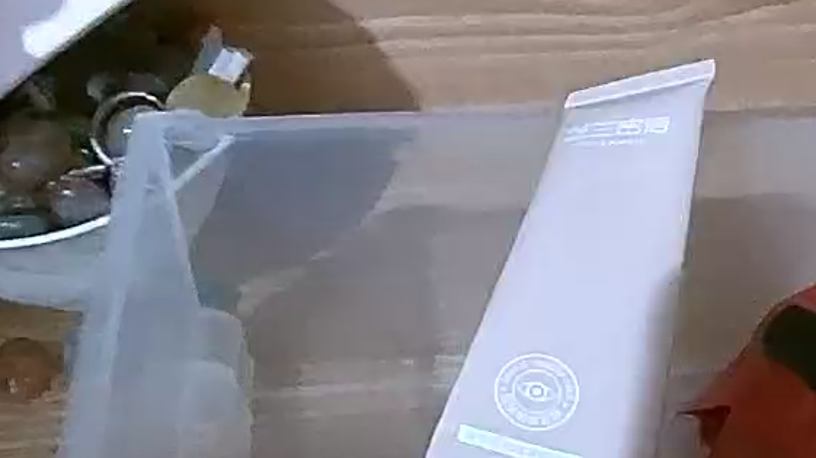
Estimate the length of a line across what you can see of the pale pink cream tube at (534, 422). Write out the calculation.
Physical size ≈ 3.0 cm
Endpoints: (447, 404), (653, 448)
Size in the image = √((653 - 447)² + (448 - 404)²) = 211 px
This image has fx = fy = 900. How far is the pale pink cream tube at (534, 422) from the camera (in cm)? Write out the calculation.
Depth = focal length × physical size / size in the image = 900 × 3.0 / 211 = 12.8 cm
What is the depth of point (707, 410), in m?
0.213
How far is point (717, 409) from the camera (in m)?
0.212
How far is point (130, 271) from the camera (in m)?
0.146
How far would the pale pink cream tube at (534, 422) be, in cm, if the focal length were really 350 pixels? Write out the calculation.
Depth = focal length × physical size / size in the image = 350 × 3.0 / 211 = 5.0 cm
